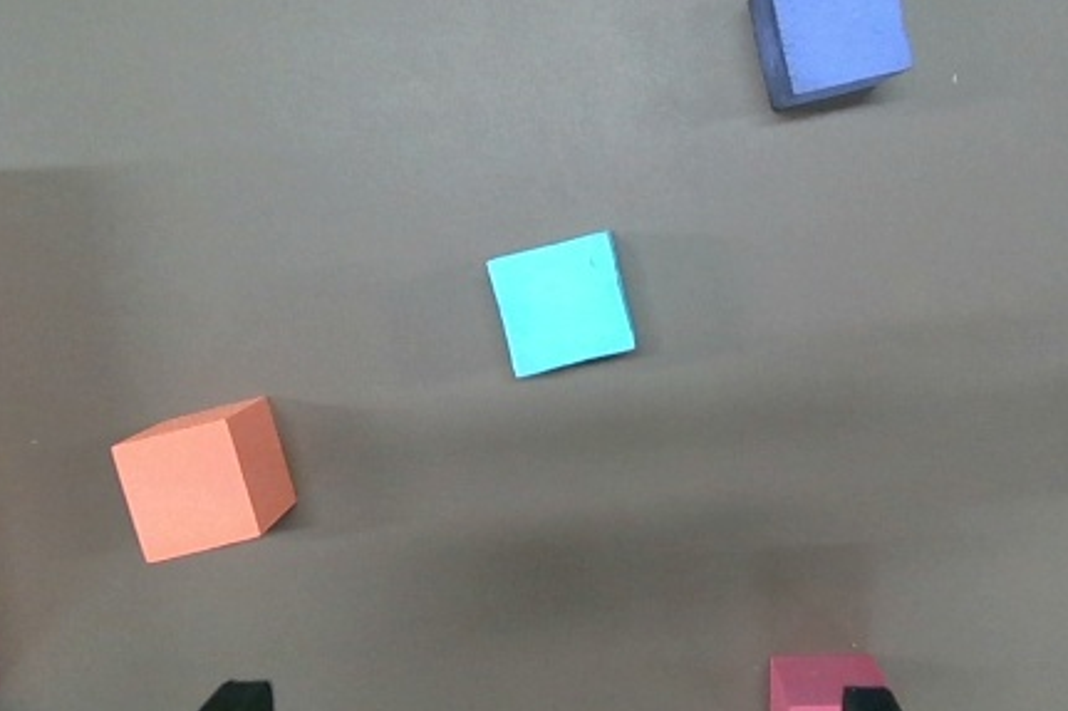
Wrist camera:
Which vertical rule-of-thirds line is the pink cube @ 804,682 nearer to: right or left? right
From the viewpoint of someone facing the lens, which side is the orange cube @ 204,476 on when compared to the free blue block @ 826,13, right or left? right
In this frame rotated by 180 degrees, is the orange cube @ 204,476 to the left or right of the free blue block @ 826,13? right
In standard image coordinates, where y grows downward, which of the pink cube @ 804,682 or the free blue block @ 826,13 has the smaller y value? the free blue block
Is the pink cube @ 804,682 closest to the right or left edge of the photo? right
